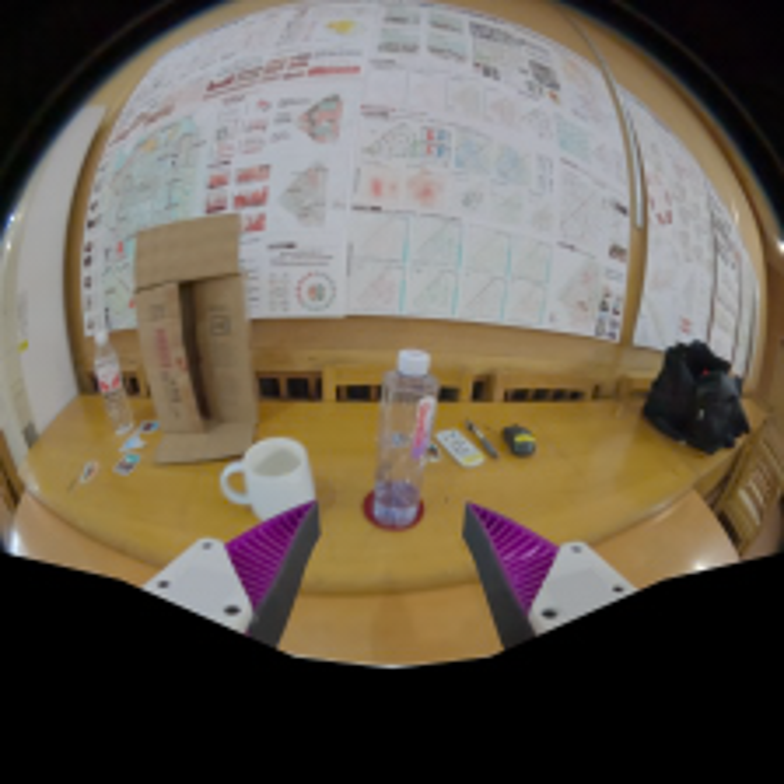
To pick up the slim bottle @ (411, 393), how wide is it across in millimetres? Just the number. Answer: 53
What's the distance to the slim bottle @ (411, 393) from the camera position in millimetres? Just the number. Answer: 294
